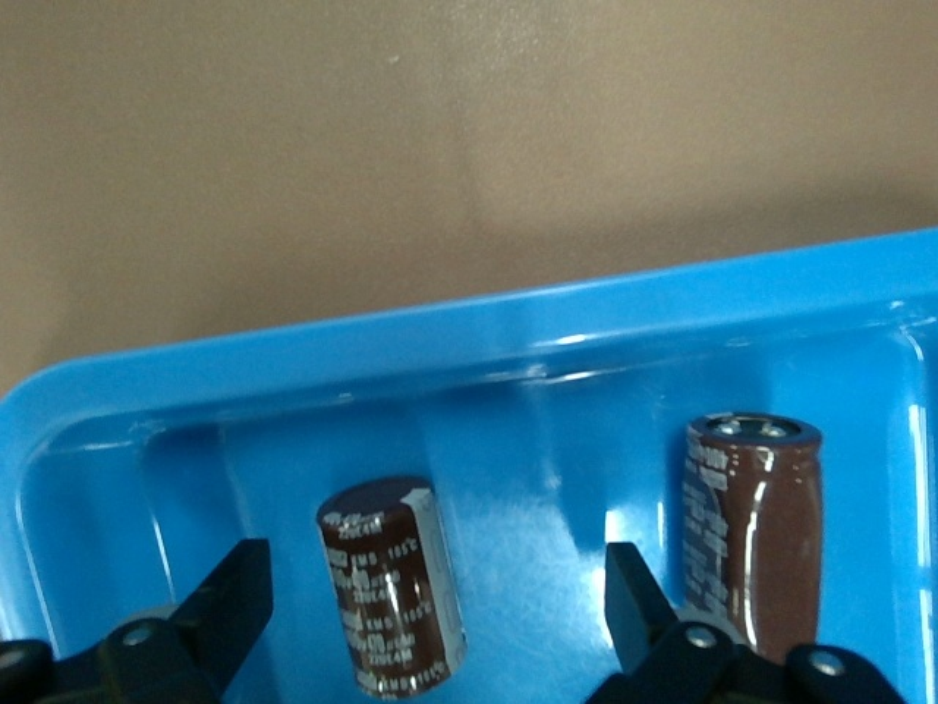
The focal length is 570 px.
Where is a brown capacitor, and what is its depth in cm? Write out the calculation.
Pixel: (384, 587)
Opposite edges: (337, 602), (452, 574)
Size in pixels = √((452 − 337)² + (602 − 574)²) = 118 px
Physical size ≈ 2.9 cm
Depth = focal length × physical size / size in pixels = 570 × 2.9 / 118 = 14.0 cm
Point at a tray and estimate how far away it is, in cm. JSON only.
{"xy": [440, 330], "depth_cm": 12.0}
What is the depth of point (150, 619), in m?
0.11
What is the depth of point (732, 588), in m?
0.13
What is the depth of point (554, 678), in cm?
16.5
